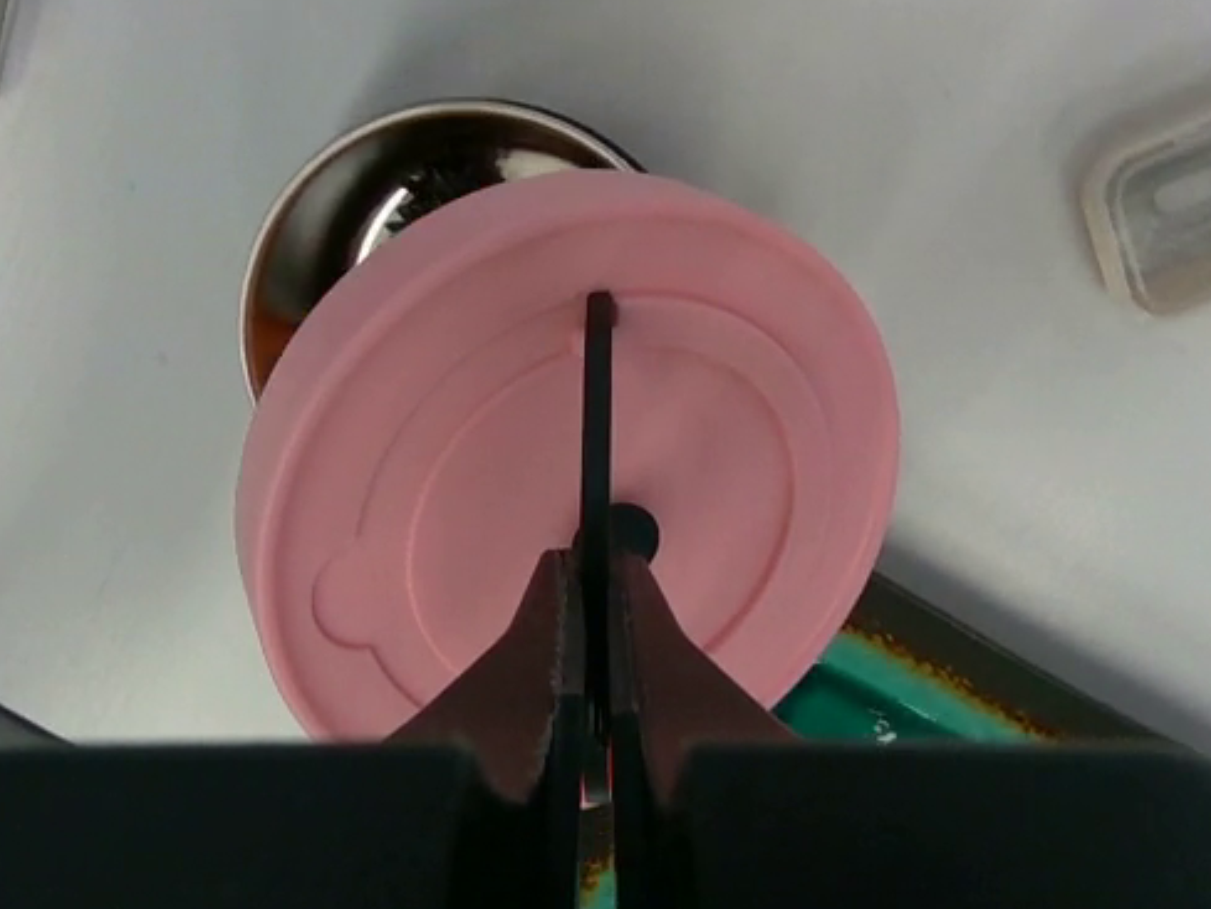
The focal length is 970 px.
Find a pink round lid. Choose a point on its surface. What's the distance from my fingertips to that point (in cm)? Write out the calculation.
Where the fingertips would meet: at (597, 573), depth ≈ 14.9 cm
Pink round lid: at (409, 461), depth ≈ 15.4 cm
Forward = object depth − fingertip depth = 15.4 − 14.9 = 0.5 cm
Right of the fingertips ≈ -3.0 cm
Down from the fingertips ≈ -1.7 cm
Straight-line distance = √(forward² + right² + down²) = √(0.5² + (-3.0)² + (-1.7)²) = 3.5 cm
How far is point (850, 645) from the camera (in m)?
0.307
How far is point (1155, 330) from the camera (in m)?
0.290
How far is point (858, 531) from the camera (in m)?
0.183
